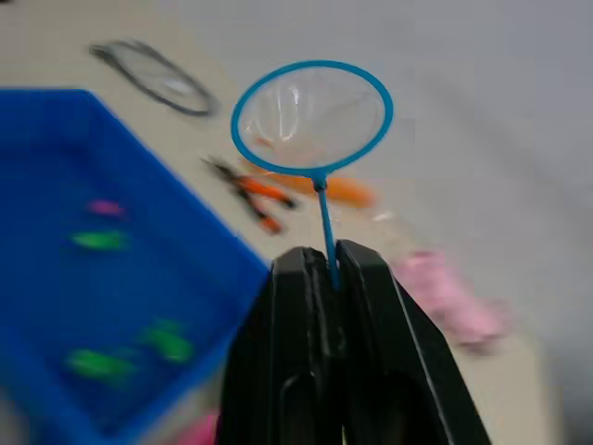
- is point (371, 329) closer than 47 millimeters to the camera
= no
- I want to know how far point (159, 121) is from point (184, 92). (Unit: mm) Number only.
= 132
- I want to know how far point (102, 67) is from the camera. (Unit: mm) Number only.
= 556
- Need to know the nearer one: point (159, 121) or point (184, 92).
= point (159, 121)
- Between point (119, 211) and point (442, 362), what's closest to the camera?
= point (442, 362)
- Give the depth of point (353, 133) relative to the camera. (Unit: mm) Number only.
= 166
